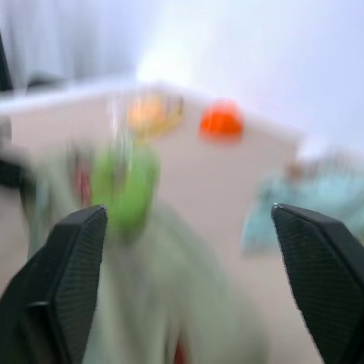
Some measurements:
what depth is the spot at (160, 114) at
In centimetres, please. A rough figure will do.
68 cm or so.
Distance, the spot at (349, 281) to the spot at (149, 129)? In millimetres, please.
About 619 mm, straight-line.
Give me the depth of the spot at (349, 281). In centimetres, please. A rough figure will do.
Depth: 7 cm.
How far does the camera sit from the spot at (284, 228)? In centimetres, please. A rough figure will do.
The camera is 10 cm from the spot at (284, 228).
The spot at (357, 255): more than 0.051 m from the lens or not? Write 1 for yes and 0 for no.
1
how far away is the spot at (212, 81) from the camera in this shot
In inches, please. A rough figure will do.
I'd say 34 in.
